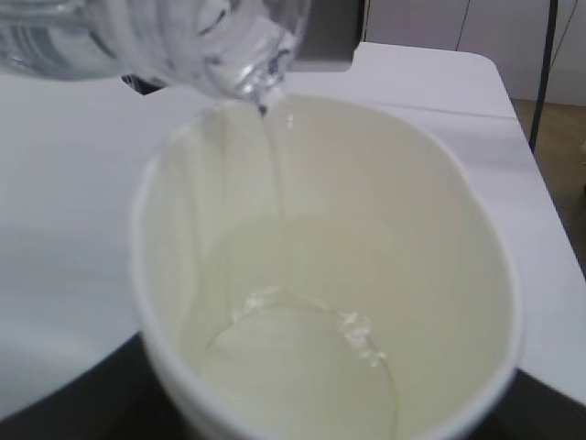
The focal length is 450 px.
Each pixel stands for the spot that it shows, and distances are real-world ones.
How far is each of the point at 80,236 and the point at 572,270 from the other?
268 millimetres

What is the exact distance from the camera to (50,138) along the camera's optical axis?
328 mm

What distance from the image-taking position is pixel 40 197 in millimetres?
276

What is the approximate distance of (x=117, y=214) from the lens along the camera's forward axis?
10.47 inches

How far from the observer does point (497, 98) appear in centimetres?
40.8

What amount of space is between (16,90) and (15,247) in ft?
0.679

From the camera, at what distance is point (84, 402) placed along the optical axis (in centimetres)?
7.0

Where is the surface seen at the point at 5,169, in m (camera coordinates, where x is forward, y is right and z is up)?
(0.297, -0.188, 0.024)

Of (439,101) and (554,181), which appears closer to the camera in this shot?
(439,101)

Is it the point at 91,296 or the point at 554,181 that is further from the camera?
the point at 554,181

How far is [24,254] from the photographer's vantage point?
9.39 inches

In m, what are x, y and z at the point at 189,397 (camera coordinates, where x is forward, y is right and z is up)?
(0.098, -0.022, -0.041)

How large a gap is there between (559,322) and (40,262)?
10.22 inches

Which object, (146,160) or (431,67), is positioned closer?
(146,160)

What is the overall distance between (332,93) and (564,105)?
186.0cm

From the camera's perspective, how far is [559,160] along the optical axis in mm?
1568

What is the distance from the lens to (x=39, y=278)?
0.744 feet

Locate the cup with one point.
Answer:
(439,274)
